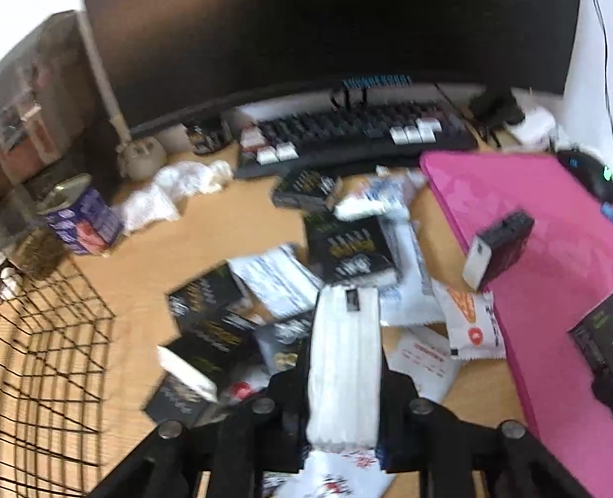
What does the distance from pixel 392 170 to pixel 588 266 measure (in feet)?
0.800

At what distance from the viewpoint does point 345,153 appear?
1.135 ft

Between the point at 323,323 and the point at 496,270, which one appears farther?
the point at 496,270

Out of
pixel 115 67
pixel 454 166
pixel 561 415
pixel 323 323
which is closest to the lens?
pixel 323 323

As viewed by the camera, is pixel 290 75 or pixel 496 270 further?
pixel 290 75

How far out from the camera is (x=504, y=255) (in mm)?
196

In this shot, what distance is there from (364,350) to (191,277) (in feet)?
0.769

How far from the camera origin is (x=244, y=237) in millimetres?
298

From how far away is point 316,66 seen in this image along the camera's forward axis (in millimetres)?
262

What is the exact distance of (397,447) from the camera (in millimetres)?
61

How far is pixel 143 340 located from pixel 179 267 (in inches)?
3.22

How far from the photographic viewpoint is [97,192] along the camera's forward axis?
0.295 meters

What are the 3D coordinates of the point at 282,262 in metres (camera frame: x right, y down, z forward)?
(-0.017, 0.010, 0.224)

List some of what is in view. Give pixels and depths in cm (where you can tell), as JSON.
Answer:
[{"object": "wooden desk", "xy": [142, 268], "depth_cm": 29.4}, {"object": "wire basket", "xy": [43, 352]}]

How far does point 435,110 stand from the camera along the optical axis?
0.373 metres

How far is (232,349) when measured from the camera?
178 mm

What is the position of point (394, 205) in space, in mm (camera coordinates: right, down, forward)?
(69, -35, 233)

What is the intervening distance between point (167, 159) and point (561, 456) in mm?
592
